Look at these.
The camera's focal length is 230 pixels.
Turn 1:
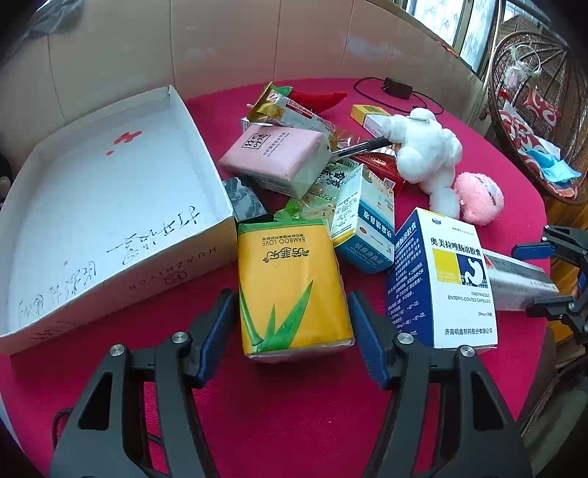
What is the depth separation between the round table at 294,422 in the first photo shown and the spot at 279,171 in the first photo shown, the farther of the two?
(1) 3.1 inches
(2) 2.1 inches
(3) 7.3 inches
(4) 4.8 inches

2

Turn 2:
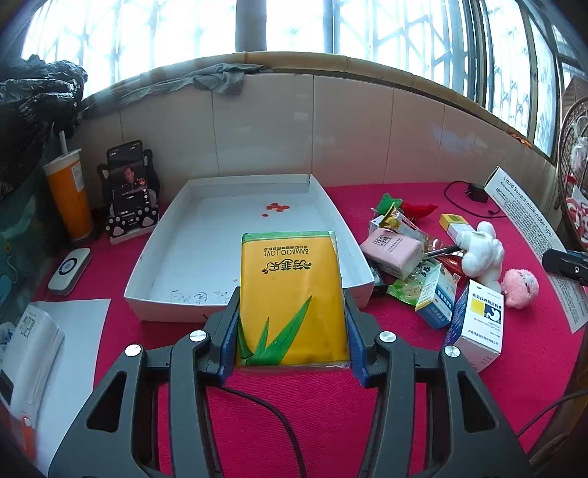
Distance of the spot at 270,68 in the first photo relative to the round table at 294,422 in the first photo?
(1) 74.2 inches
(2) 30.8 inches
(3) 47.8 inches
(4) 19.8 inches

4

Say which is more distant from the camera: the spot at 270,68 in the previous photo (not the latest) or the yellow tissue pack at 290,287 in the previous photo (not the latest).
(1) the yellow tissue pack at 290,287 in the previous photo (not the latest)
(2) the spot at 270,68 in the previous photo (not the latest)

2

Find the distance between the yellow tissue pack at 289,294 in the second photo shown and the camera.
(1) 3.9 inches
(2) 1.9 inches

1

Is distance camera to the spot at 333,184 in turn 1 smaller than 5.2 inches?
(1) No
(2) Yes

1

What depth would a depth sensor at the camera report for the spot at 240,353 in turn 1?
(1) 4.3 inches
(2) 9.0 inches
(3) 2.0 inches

1

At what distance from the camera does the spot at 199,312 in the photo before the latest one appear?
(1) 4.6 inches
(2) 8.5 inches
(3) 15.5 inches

1

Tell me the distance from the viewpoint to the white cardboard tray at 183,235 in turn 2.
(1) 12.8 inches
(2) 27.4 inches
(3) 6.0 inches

1

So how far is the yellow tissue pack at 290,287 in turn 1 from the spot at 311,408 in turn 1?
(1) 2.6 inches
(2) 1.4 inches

1

